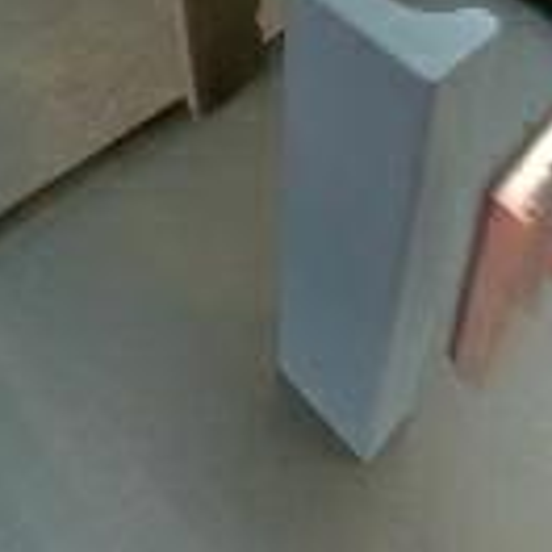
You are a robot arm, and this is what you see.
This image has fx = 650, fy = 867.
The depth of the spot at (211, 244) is 233 mm.
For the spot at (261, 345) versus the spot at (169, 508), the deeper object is the spot at (261, 345).
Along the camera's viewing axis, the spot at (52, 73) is 237 mm out.
